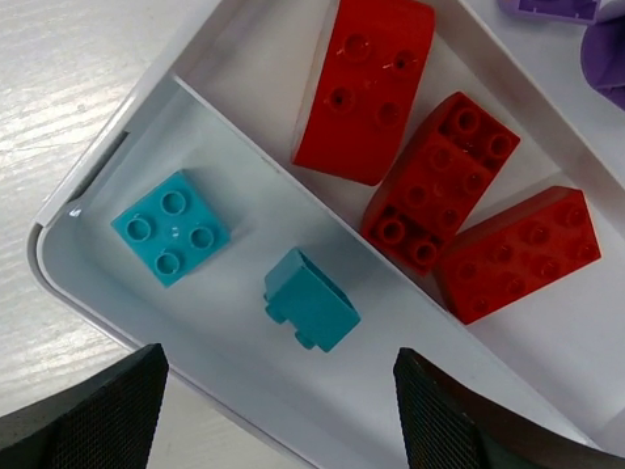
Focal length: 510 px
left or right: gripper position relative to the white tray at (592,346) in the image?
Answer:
Left.
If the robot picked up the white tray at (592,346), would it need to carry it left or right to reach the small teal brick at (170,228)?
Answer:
Left.
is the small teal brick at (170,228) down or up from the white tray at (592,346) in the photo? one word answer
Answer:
Up.
